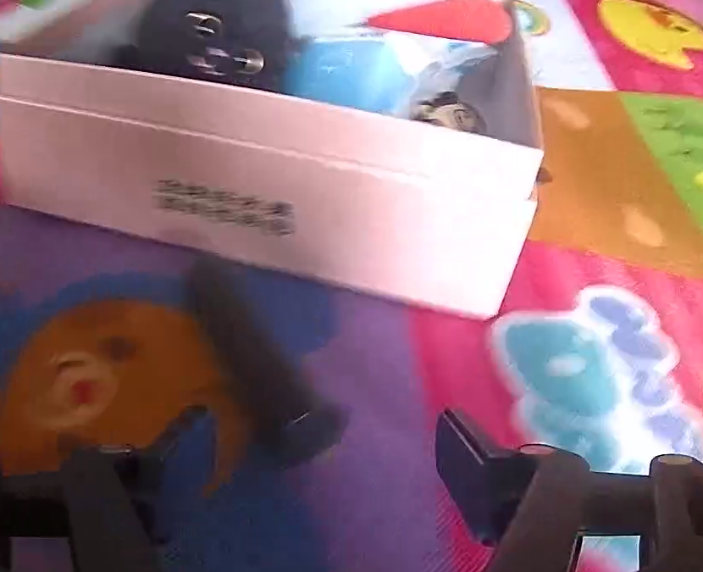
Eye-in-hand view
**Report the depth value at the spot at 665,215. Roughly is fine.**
13in.

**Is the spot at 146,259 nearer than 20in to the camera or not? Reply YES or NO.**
YES.

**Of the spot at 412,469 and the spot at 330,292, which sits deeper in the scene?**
The spot at 330,292.

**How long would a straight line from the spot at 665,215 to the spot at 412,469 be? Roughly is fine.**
9in.

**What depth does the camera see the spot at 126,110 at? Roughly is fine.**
8in.

